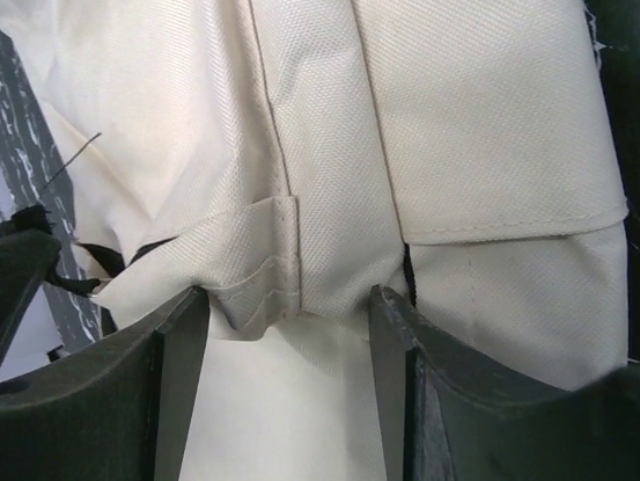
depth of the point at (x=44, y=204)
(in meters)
0.546 m.
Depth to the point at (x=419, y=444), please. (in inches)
3.1 in.
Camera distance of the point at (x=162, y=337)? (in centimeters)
10.0 cm.
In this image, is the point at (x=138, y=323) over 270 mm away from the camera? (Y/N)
N.
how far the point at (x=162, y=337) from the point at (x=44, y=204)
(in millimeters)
526 mm.
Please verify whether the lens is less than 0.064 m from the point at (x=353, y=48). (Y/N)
N.
